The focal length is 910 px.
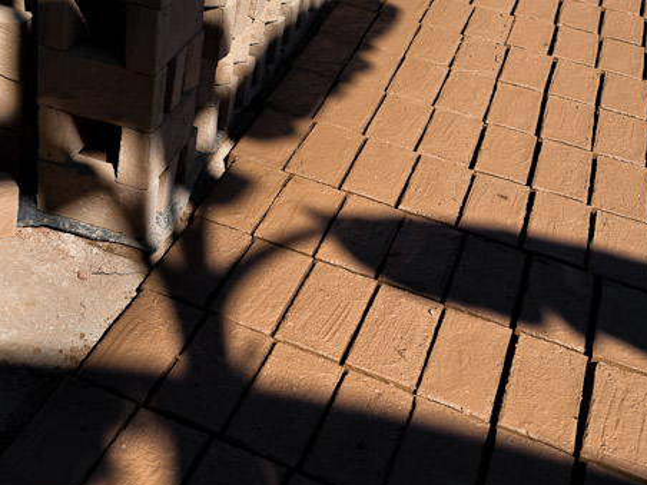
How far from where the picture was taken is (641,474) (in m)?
3.35

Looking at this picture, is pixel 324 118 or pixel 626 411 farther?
pixel 324 118

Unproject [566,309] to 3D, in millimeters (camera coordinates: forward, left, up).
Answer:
(3976, -1018, -282)

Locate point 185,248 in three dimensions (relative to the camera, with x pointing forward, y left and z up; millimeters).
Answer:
(3925, 599, -25)

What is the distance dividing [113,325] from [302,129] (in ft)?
5.71

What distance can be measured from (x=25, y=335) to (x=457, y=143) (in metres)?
2.51

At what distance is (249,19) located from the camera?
4478 mm

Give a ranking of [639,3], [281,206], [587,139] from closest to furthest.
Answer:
[281,206]
[587,139]
[639,3]

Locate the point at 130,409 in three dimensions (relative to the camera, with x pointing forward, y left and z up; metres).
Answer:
(3.19, 0.68, -0.59)

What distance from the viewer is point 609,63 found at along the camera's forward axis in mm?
5904

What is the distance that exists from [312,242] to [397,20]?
8.18ft

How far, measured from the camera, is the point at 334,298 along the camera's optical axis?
3.80 m

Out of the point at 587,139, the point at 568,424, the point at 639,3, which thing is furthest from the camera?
the point at 639,3

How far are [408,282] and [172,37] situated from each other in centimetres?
143

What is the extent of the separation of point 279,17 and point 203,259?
69.1 inches

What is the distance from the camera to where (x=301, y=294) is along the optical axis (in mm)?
3793

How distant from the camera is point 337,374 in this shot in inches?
137

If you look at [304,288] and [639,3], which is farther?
[639,3]

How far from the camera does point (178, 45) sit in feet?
11.4

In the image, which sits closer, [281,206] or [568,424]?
[568,424]

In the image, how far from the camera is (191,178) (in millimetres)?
4204

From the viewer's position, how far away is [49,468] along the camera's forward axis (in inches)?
116

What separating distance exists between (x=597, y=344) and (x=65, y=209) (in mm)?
2292
